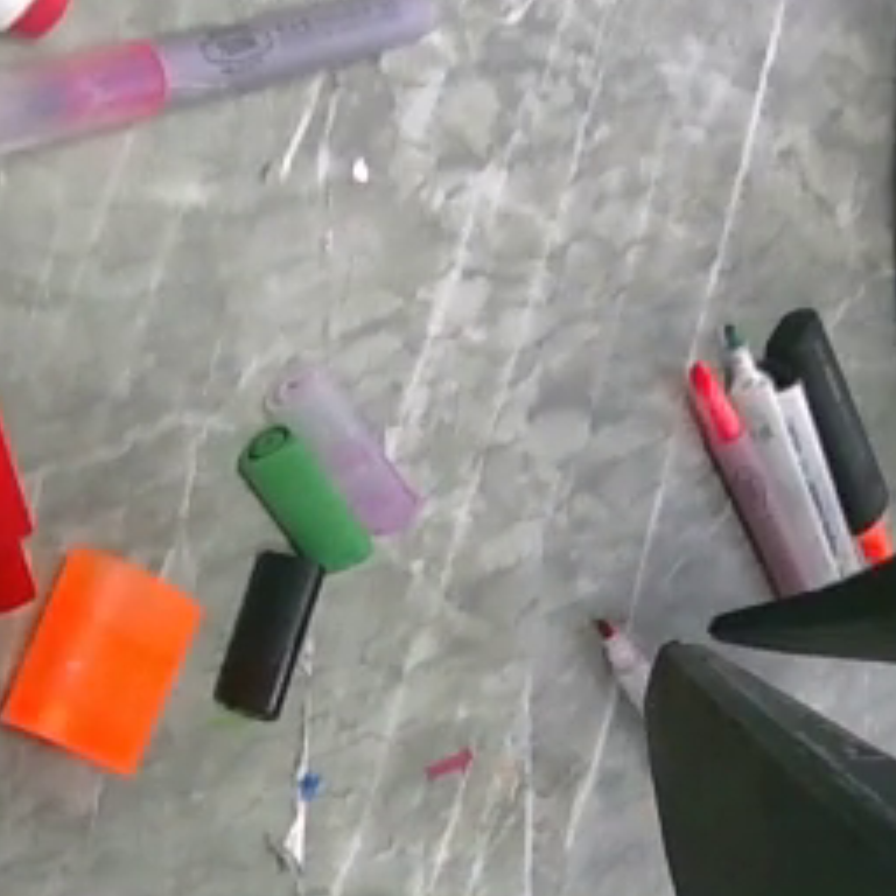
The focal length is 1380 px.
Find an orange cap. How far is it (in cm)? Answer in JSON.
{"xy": [99, 659], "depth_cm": 21.9}
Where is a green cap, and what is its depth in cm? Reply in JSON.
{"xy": [306, 498], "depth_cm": 25.9}
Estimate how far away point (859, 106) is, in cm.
46.4
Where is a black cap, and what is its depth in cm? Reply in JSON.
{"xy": [267, 635], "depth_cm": 25.4}
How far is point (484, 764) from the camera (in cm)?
31.7
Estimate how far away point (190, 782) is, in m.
0.25
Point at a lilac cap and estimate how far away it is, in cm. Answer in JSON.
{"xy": [358, 446], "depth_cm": 26.8}
